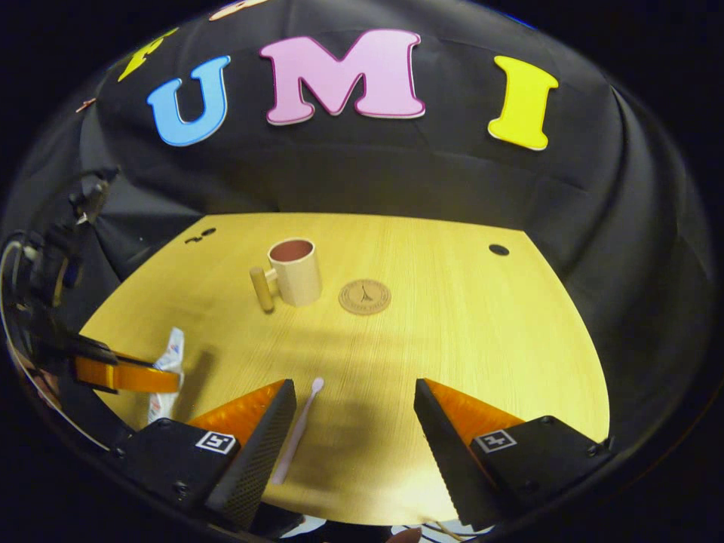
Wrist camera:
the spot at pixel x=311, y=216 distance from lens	0.70 m
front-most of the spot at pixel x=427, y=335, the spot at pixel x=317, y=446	The spot at pixel x=317, y=446
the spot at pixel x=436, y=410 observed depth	0.10 m
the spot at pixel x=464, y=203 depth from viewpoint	0.60 m
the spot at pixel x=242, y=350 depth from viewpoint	0.32 m
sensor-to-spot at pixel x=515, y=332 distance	0.32 m
